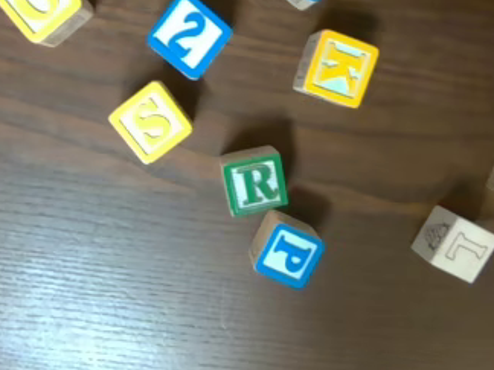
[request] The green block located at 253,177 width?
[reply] 29 mm
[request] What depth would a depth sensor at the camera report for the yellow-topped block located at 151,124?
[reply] 237 mm
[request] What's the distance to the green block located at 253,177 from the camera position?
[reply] 250 mm
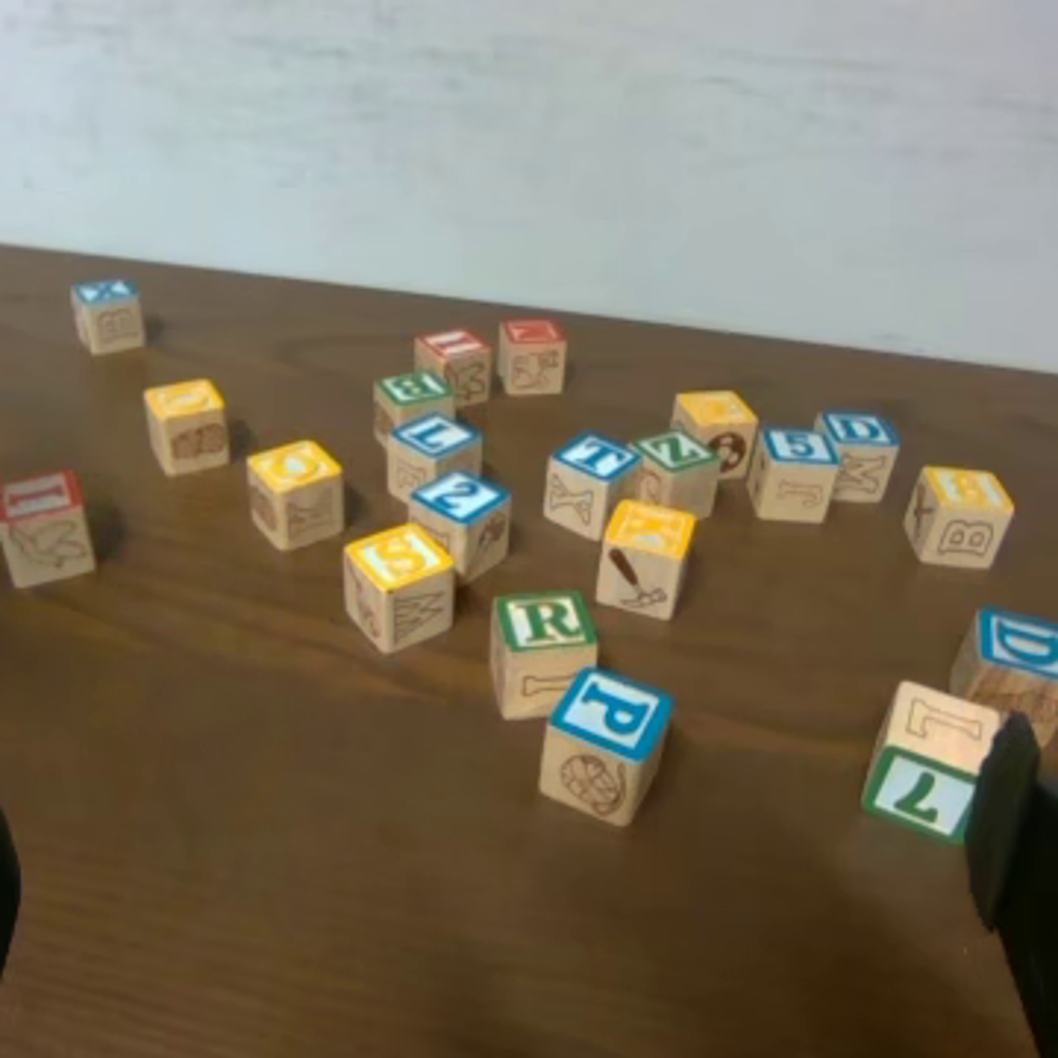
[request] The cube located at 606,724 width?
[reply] 32 mm
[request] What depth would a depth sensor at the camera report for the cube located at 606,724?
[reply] 277 mm
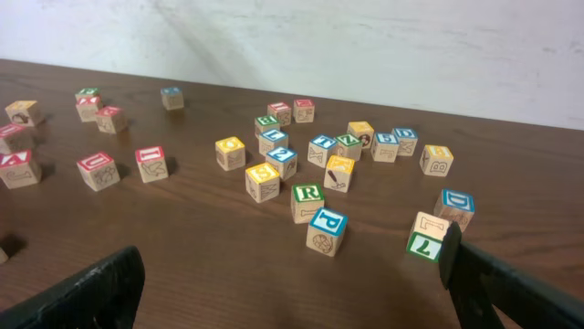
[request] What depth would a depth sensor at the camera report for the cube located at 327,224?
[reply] 278 mm
